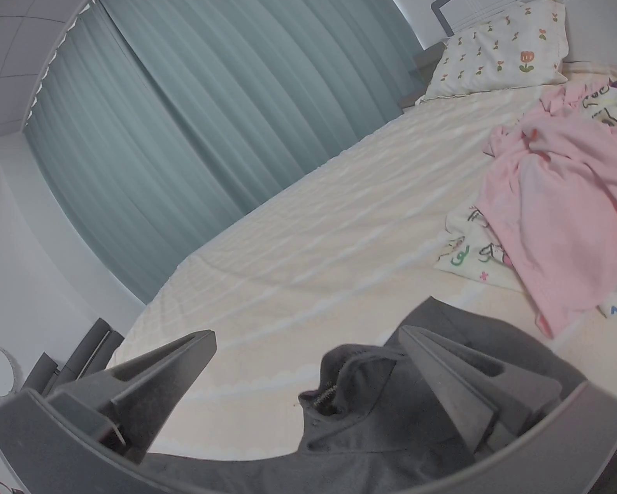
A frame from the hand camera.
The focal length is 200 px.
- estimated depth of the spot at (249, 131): 1099 mm
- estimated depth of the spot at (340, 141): 1167 mm
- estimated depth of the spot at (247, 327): 286 mm
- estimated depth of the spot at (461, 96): 521 mm
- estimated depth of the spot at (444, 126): 423 mm
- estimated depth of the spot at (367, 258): 257 mm
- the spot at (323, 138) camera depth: 1150 mm
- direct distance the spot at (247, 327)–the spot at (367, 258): 200 mm
